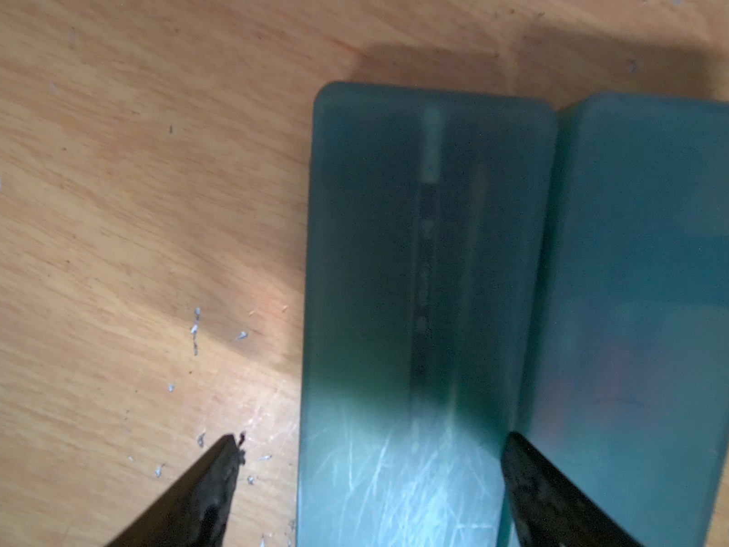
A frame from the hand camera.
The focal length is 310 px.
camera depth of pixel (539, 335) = 3.5 in.
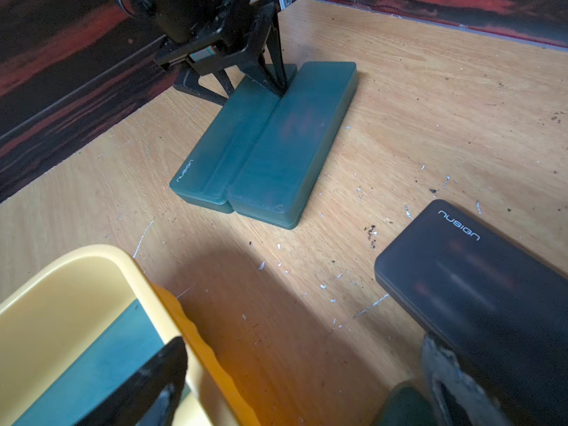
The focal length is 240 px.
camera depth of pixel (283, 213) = 7.7 in.
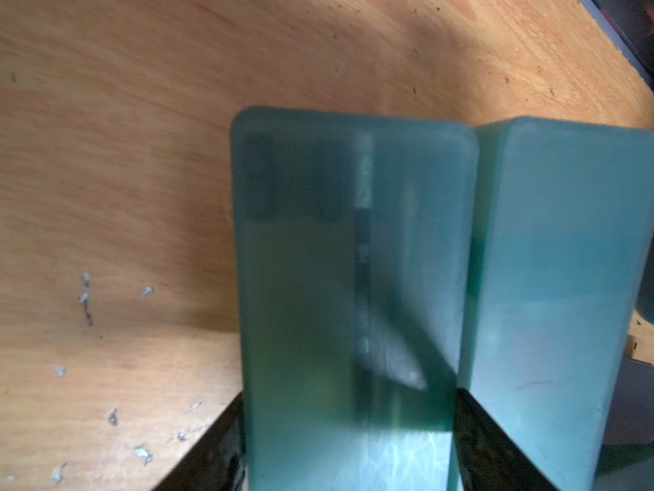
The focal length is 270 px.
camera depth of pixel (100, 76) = 4.1 in.
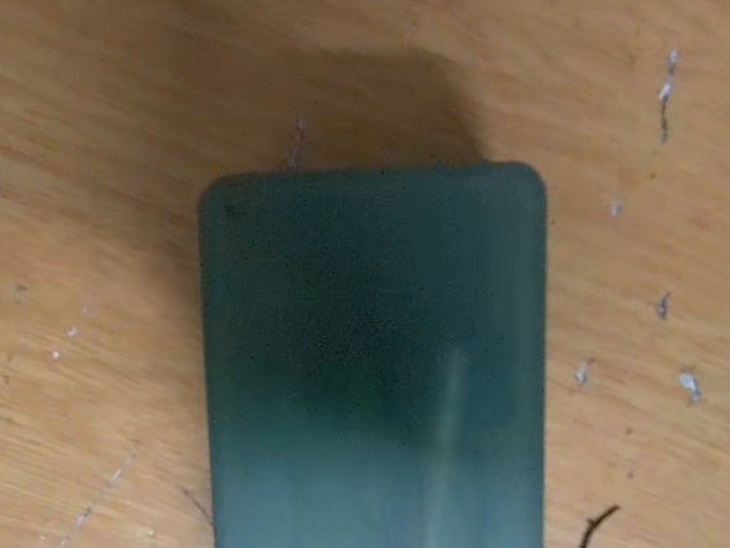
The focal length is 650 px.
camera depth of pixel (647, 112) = 6.5 in.
